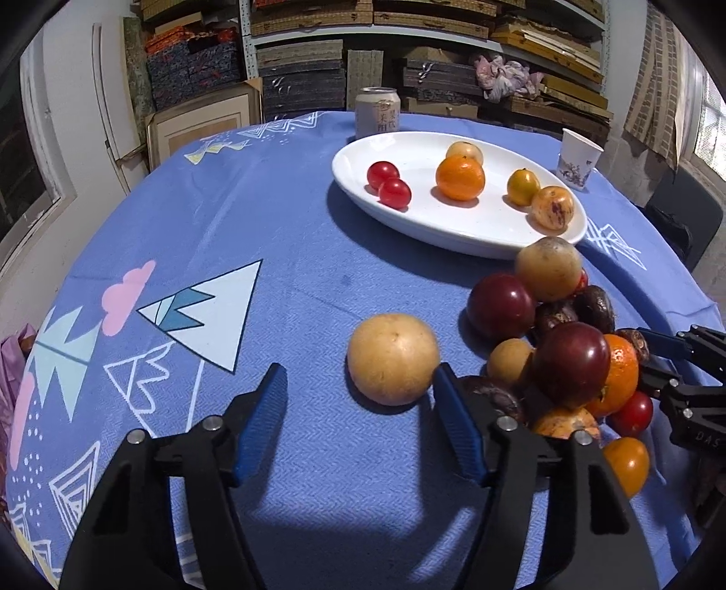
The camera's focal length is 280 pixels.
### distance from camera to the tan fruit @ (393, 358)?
Roughly 11.5 cm.

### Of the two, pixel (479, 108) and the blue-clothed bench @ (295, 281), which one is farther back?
Probably pixel (479, 108).

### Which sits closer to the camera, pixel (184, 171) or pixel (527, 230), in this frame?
pixel (527, 230)

